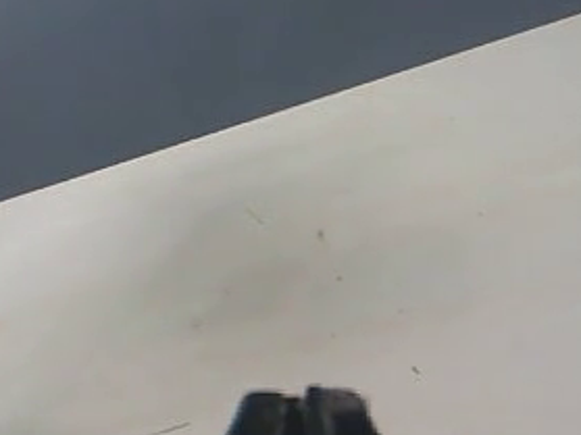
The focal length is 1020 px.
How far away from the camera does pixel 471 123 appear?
58.9cm

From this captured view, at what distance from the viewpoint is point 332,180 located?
59.1 centimetres

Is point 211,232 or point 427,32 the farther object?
point 427,32

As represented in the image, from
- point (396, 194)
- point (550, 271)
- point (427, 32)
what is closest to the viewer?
point (550, 271)

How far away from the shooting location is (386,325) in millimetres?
462

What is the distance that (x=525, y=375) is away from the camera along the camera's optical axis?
405 mm

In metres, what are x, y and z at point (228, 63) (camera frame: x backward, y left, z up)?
(-1.045, 0.064, 0.158)

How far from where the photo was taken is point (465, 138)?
57.7 centimetres

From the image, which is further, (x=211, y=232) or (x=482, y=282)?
(x=211, y=232)

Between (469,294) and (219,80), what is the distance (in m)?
0.639

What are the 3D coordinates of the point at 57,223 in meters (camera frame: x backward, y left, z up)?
(-0.673, 0.152, -0.004)

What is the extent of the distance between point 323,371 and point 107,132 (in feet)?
2.271

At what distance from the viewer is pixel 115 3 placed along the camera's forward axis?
3.328 feet

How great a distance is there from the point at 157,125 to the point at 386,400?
71.0 centimetres

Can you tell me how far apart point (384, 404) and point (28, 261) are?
0.997ft

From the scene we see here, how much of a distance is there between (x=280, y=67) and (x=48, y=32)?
235 mm

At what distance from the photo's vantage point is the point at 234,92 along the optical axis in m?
1.063

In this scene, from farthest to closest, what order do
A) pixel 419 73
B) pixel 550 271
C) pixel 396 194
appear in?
1. pixel 419 73
2. pixel 396 194
3. pixel 550 271

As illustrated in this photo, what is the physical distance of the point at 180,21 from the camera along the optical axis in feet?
3.356

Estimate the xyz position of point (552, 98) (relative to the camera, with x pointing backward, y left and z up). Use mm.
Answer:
(-581, -150, 68)

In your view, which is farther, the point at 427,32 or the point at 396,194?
the point at 427,32

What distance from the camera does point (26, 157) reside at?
1.110 m

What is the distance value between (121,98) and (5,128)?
0.432 ft
